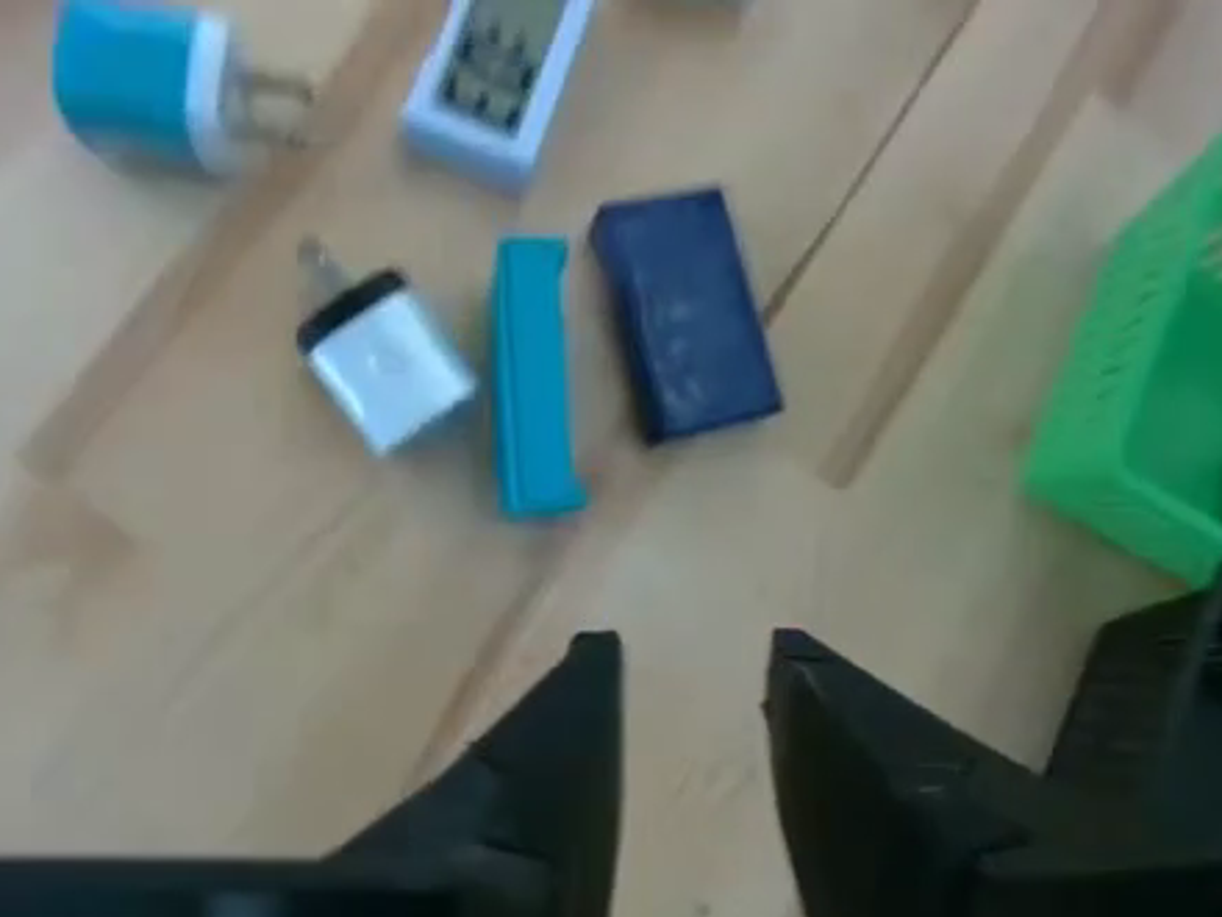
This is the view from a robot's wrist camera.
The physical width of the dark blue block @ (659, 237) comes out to 35mm.
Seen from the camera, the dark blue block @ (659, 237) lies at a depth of 226mm.
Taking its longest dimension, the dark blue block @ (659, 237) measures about 60mm.
